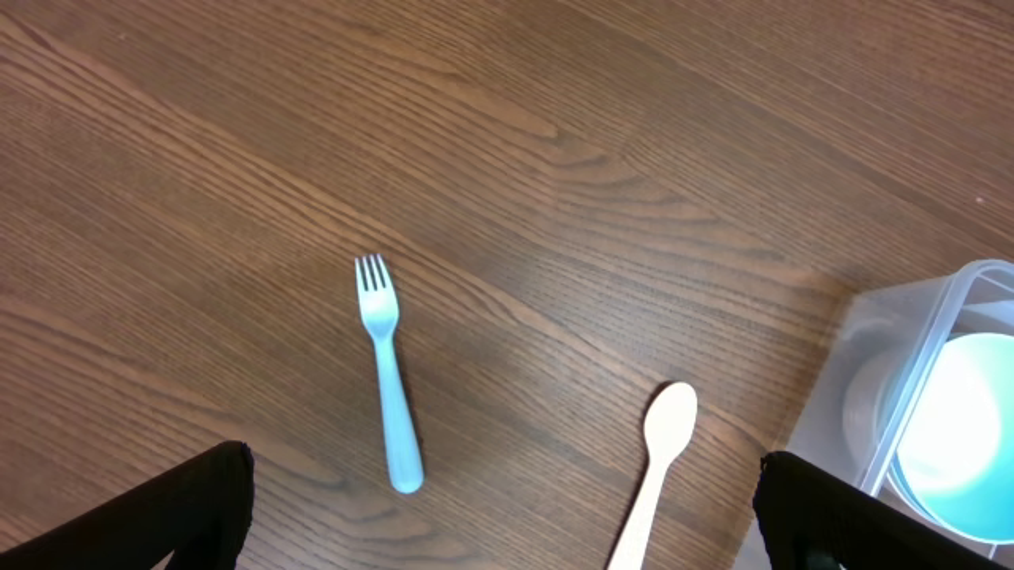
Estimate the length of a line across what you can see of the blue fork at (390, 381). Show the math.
Actual size ~ 15.9 cm
Opposite edges: (370, 255), (409, 492)
Size in pixels = sqrt((409 - 370)**2 + (492 - 255)**2) = 240 px
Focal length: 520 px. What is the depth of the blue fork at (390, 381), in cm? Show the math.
Depth = focal length * actual size / size in pixels = 520 * 15.9 / 240 = 34.5 cm
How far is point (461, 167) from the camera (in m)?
0.364
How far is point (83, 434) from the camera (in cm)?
33.9
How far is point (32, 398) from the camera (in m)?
0.339
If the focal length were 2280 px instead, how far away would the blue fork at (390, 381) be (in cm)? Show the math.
Depth = focal length * actual size / size in pixels = 2280 * 15.9 / 240 = 151.1 cm
